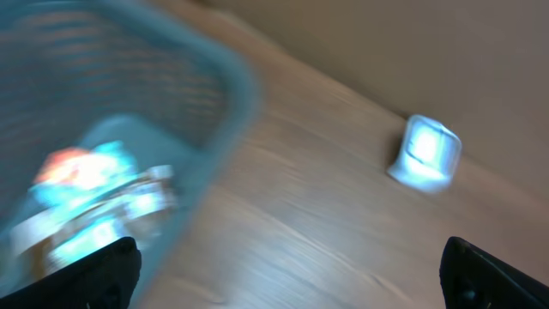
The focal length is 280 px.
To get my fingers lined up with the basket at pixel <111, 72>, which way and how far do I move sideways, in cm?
left: 24

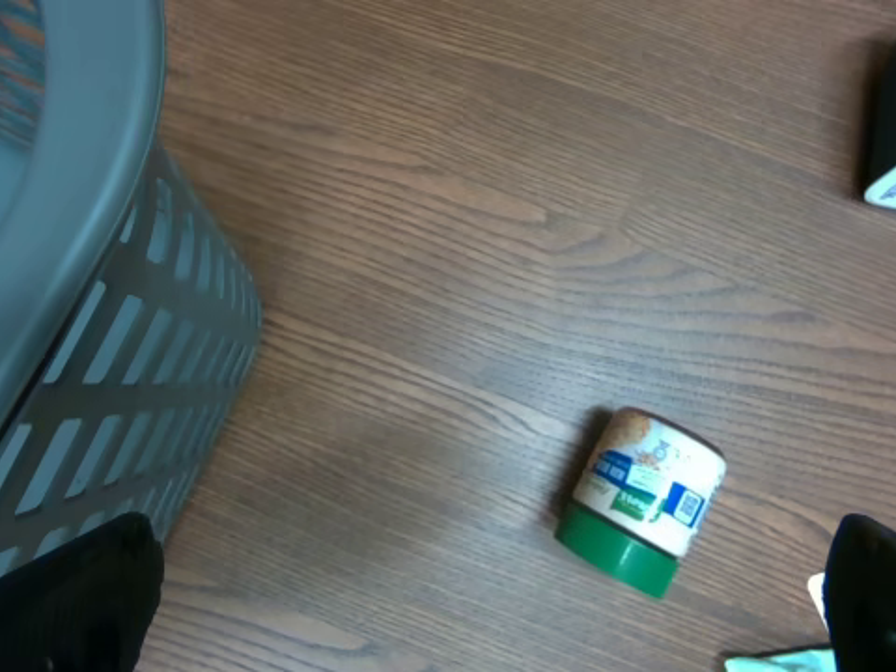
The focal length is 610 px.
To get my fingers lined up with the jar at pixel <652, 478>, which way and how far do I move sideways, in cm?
right: 10

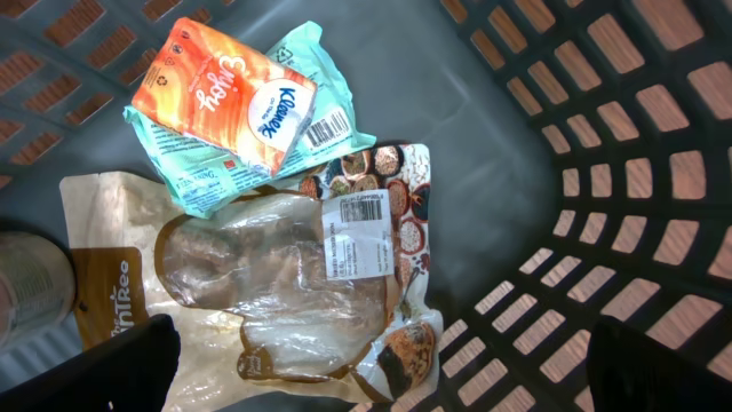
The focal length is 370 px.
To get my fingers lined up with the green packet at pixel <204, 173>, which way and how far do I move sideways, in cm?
left: 9

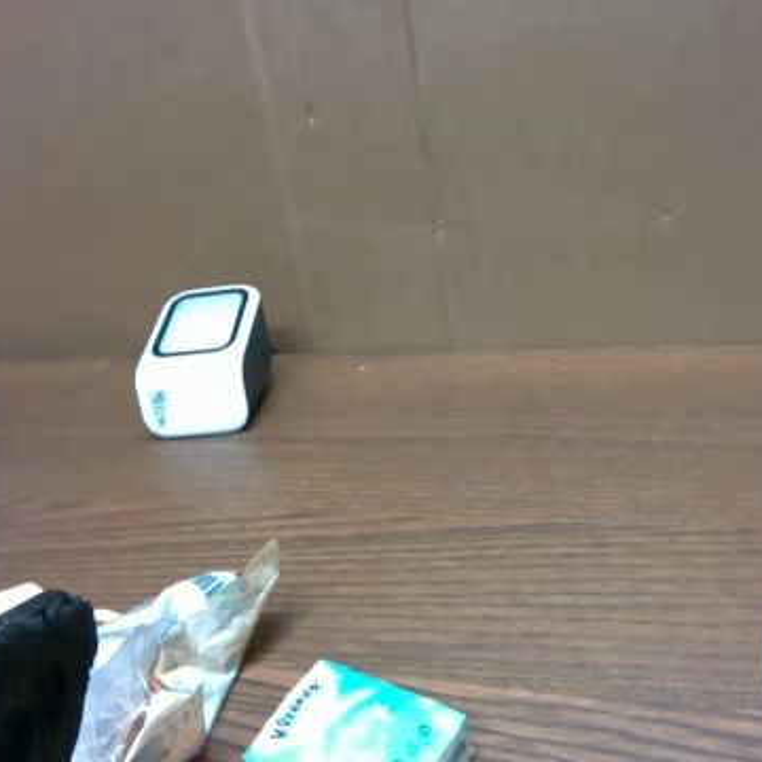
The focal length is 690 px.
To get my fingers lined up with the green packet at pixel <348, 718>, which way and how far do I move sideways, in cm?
left: 4

